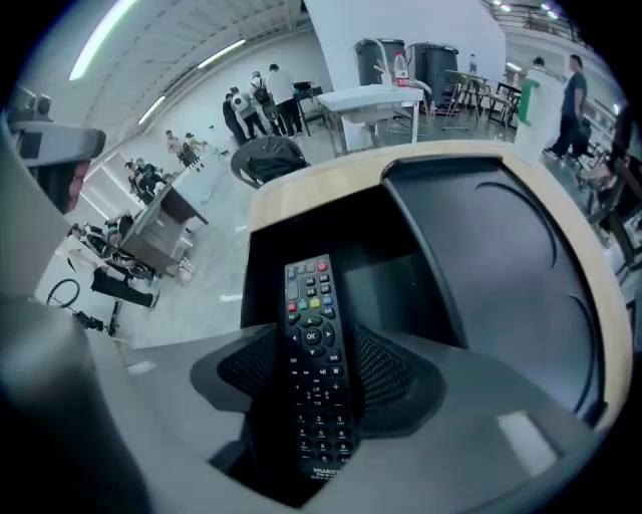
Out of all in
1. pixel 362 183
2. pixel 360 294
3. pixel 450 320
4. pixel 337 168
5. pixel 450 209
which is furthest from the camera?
pixel 337 168

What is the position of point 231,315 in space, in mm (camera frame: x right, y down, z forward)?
(-677, 482, 1031)

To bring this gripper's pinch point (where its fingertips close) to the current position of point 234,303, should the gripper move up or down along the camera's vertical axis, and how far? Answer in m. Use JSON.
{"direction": "down", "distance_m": 0.344}

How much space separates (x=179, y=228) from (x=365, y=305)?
2.506m

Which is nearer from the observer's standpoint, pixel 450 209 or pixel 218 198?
pixel 450 209

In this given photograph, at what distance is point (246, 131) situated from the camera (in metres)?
3.455

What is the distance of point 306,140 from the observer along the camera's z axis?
7.919 feet

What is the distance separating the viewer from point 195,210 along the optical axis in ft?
5.226

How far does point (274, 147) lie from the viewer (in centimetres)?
99.1

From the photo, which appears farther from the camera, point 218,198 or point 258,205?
point 218,198

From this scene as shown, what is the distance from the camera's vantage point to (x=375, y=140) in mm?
870

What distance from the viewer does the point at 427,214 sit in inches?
3.43

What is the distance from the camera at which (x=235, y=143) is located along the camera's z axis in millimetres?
3799

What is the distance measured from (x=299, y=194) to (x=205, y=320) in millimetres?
1437

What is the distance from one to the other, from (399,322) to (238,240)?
1.602 metres

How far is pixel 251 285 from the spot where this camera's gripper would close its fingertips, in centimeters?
5.8

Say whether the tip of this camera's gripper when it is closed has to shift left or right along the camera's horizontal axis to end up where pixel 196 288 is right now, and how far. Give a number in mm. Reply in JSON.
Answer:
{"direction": "left", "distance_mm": 1252}

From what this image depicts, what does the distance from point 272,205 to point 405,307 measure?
249 millimetres

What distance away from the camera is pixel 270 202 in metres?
0.265

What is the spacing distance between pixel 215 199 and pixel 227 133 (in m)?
3.286

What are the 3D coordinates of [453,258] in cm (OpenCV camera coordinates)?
(7.5, 0.3, 6.9)

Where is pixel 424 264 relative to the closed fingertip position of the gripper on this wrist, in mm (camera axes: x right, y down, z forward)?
(70, -46, -27)

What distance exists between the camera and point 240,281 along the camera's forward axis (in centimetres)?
116.3

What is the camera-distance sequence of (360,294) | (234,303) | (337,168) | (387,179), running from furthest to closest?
(234,303) → (337,168) → (360,294) → (387,179)

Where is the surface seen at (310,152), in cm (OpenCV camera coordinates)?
(-12.9, -153.7, 205.8)

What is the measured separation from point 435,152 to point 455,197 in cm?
25.1
